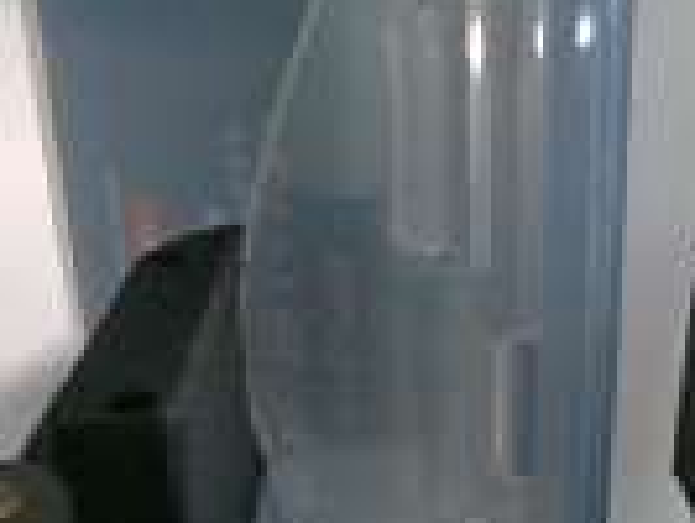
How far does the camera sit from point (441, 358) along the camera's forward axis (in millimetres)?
108

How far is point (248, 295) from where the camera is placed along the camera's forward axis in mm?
119

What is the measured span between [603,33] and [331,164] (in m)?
0.028

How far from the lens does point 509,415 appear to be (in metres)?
0.106

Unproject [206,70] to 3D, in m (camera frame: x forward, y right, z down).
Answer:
(0.128, -0.015, -0.021)

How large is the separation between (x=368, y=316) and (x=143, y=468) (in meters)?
0.038

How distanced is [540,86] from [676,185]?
46 millimetres

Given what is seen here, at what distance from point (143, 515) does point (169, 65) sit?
2.56 inches

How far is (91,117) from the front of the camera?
5.69 inches

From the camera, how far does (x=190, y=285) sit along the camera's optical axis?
102mm

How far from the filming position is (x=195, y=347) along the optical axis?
91mm

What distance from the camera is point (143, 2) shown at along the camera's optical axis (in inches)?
5.13

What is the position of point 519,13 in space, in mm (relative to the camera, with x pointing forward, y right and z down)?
(96, 15, -21)

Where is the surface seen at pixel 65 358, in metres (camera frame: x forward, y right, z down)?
(0.194, -0.048, 0.017)

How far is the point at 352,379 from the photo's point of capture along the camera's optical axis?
11.6 cm

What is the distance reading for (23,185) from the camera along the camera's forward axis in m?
0.212
